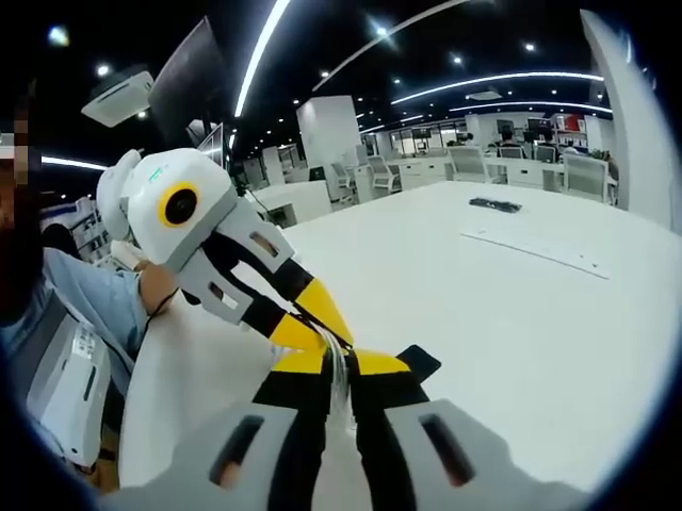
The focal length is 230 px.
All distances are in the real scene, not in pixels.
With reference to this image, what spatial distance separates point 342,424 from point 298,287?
0.314 ft

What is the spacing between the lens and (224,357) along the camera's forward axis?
19.4cm

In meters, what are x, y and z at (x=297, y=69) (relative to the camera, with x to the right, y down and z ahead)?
(-0.833, -3.601, 3.201)

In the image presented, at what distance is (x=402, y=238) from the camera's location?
0.38 metres

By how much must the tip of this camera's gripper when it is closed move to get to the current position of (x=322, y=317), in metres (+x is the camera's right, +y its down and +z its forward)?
(-0.024, -0.013, 0.021)

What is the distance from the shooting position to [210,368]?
0.586ft

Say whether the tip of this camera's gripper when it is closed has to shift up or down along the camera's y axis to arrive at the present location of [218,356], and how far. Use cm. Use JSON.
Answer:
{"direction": "down", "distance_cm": 5.2}

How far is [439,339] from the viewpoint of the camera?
16.8cm

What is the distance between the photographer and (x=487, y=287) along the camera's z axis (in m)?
0.21

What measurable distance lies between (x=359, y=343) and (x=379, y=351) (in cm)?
2.2

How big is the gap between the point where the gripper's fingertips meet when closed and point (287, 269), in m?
0.07

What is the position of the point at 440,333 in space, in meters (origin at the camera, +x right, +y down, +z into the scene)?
(0.087, 0.068, 0.173)

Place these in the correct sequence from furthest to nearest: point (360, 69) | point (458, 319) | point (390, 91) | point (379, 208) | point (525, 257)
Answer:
point (390, 91) > point (360, 69) > point (379, 208) > point (525, 257) > point (458, 319)

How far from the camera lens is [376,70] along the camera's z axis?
3526 mm

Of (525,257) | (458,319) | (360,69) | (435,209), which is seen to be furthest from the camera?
(360,69)

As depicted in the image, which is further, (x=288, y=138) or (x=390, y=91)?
(x=288, y=138)

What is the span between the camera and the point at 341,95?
4556mm

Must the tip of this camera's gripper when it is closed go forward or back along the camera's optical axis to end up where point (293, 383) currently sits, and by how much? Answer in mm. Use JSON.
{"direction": "back", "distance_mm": 44}

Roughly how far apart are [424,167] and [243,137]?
16.657 ft

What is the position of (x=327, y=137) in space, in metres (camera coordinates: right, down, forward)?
(-0.302, -2.710, 4.696)

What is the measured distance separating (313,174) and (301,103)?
2058 millimetres

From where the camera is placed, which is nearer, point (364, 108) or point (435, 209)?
point (435, 209)

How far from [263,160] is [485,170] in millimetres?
5309

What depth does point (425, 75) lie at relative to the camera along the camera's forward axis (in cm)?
357.7

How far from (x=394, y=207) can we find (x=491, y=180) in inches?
80.74

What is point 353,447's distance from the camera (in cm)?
9.9

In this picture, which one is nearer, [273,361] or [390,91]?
[273,361]
